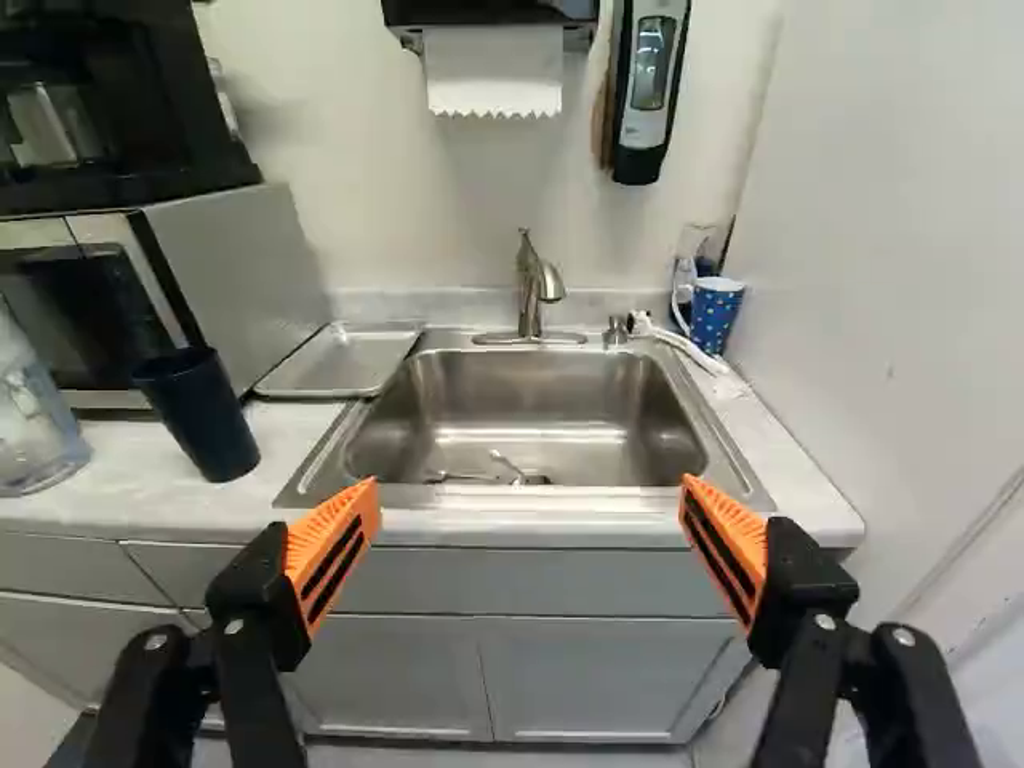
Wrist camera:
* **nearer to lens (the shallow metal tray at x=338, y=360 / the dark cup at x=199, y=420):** the dark cup
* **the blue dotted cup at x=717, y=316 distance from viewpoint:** 74.3 cm
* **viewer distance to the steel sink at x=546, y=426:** 90.2 cm
